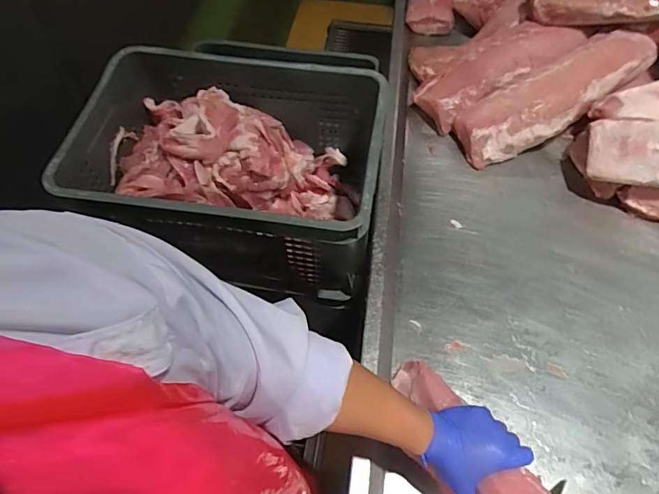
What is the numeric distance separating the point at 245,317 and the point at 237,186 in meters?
0.42

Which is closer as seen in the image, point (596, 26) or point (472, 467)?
point (472, 467)

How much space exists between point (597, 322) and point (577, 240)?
16.7 cm

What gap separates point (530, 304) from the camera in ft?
2.65

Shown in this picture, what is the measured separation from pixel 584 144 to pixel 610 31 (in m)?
0.27

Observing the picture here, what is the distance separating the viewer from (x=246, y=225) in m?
0.73

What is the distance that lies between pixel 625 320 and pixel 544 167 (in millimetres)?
337

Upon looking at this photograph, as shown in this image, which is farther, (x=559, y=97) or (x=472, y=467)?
(x=559, y=97)

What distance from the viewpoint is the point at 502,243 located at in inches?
34.35

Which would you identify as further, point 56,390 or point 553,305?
point 553,305

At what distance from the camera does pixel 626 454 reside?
0.69 m

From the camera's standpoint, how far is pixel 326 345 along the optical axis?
1.720 ft

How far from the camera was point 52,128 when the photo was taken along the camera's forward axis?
93.2cm

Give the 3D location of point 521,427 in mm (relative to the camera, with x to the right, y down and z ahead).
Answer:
(287, 269, 705)

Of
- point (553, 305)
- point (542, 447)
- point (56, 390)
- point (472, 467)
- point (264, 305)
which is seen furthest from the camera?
point (553, 305)

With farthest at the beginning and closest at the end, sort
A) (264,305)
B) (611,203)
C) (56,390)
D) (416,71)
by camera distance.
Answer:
(416,71)
(611,203)
(264,305)
(56,390)

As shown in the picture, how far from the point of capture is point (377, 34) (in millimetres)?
2322

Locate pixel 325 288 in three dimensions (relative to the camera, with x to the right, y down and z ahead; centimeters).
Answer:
(-0.7, 7.8, 89.1)

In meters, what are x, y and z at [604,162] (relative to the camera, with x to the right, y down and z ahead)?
(0.509, -0.155, 0.874)

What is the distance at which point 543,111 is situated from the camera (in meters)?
0.93

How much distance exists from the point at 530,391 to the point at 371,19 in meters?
2.02

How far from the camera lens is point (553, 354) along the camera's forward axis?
768 mm

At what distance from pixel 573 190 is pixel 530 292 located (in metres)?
0.27
